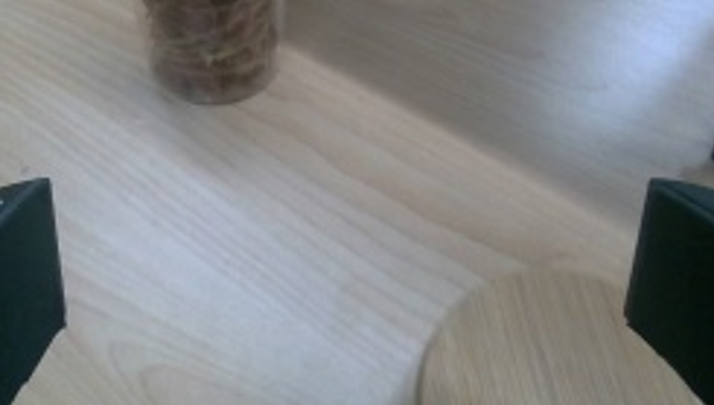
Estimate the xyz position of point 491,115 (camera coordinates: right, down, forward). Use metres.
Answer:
(0.070, -0.047, 0.344)

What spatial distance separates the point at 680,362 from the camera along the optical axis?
9.6cm

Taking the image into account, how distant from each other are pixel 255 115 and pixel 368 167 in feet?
0.22

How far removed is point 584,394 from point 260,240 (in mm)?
151

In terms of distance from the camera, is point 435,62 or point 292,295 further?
point 435,62

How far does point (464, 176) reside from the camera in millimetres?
321

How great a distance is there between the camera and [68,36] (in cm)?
34.6

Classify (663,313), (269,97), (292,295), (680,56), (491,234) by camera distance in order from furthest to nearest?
(680,56)
(269,97)
(491,234)
(292,295)
(663,313)

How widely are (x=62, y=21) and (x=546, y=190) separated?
0.28 meters

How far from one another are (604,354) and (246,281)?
0.477 feet

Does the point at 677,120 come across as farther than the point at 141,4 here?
Yes

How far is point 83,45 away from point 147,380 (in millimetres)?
199

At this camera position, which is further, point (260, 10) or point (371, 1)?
point (371, 1)

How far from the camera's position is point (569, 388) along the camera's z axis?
0.19 m

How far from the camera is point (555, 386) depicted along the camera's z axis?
19.2 cm

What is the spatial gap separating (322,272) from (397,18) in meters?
0.17

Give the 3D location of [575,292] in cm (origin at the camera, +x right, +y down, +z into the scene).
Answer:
(6.8, 2.8, 20.9)

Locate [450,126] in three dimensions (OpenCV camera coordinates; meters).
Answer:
(0.048, -0.040, 0.337)

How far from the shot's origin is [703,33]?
15.55 inches

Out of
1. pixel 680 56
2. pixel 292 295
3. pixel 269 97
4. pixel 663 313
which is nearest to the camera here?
pixel 663 313

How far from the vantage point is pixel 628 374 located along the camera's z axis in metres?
0.20

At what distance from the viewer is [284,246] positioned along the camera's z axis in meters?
0.29

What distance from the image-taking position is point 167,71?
313 mm
